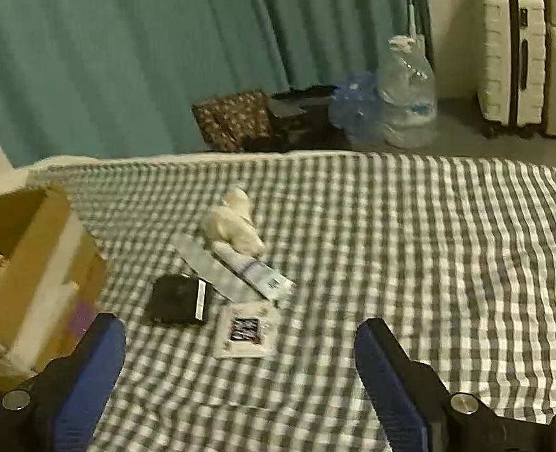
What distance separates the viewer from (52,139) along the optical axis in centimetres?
96.2

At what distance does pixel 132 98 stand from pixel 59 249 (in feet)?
3.17

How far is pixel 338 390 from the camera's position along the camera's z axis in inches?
12.69

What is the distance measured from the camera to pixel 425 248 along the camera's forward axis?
0.40m

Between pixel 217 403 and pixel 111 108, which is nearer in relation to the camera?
pixel 217 403

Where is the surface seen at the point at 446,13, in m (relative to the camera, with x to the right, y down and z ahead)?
(0.817, -0.988, 1.582)

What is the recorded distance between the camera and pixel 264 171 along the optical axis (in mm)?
558

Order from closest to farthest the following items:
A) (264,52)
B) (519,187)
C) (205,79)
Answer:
1. (519,187)
2. (205,79)
3. (264,52)

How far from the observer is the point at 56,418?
67 mm

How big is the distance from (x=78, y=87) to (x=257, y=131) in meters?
0.90

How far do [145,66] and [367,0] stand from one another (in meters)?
1.17

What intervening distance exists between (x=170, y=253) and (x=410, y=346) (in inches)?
12.34

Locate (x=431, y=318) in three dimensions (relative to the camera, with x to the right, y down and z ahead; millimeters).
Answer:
(145, 86, 349)

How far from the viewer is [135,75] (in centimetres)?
122.3

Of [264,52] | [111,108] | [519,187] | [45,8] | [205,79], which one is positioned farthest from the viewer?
[264,52]

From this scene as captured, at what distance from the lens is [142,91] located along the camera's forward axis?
1269 millimetres

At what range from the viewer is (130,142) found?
4.072 feet

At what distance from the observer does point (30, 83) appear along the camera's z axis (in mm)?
866

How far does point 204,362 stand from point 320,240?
184mm

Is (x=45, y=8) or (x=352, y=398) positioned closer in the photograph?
(x=352, y=398)

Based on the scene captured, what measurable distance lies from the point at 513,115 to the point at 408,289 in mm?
1456

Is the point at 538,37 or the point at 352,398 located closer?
the point at 352,398

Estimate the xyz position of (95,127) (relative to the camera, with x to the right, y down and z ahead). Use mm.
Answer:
(-548, -299, 1097)
